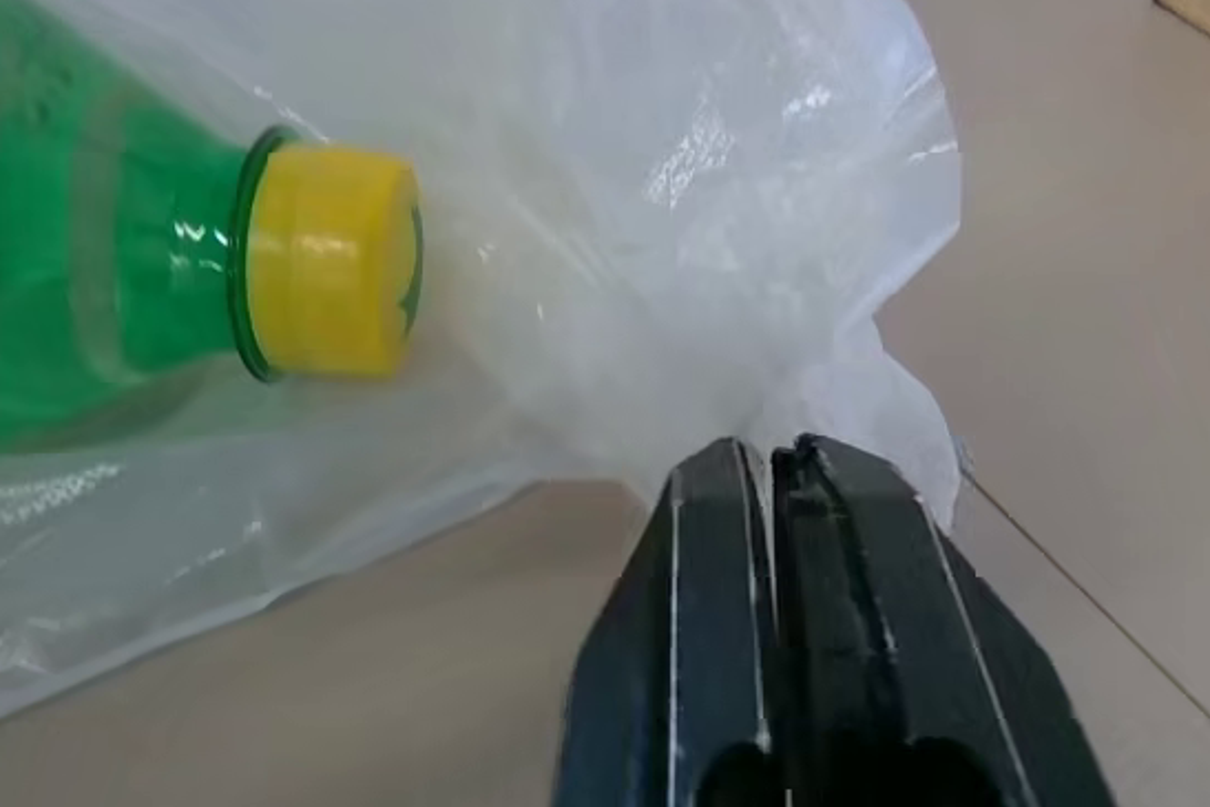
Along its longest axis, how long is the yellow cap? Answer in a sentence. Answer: It's 0.030 m long.
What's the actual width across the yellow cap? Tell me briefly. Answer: roughly 0.021 m
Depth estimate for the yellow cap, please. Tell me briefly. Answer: 0.102 m, roughly.
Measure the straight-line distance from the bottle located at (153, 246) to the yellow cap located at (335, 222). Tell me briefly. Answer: 0.020 m or so.
